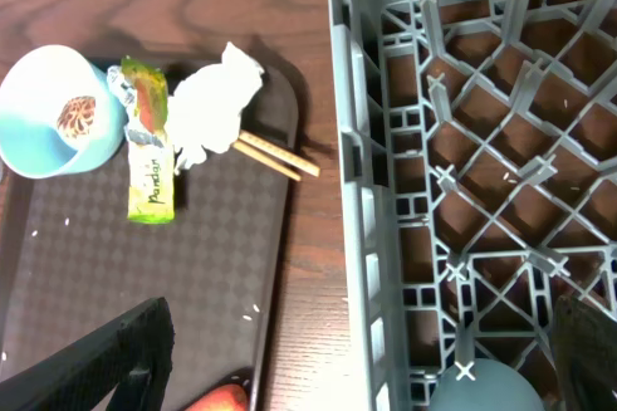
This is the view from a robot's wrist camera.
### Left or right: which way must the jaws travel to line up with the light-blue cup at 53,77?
Should be left.

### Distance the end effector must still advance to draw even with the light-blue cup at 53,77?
I'd say 0.32 metres.

